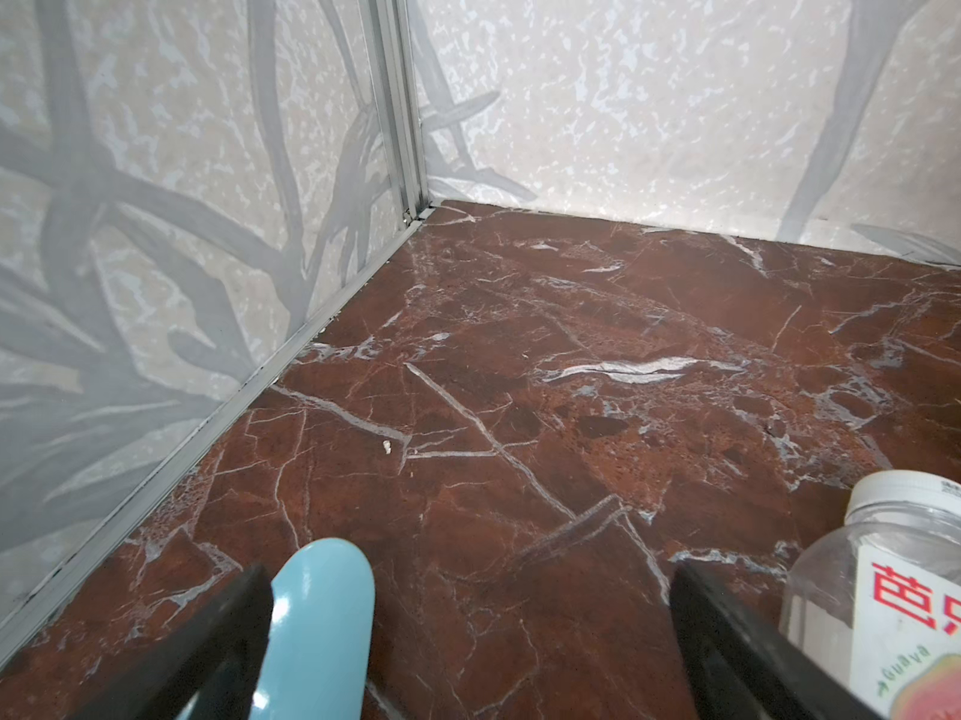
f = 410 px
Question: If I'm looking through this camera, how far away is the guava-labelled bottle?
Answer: Roughly 121 millimetres from the viewpoint.

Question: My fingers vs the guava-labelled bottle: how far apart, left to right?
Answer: 132 millimetres to the right to line up with the guava-labelled bottle.

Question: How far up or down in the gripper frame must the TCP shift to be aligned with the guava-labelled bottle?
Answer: Target offset 31 millimetres down.

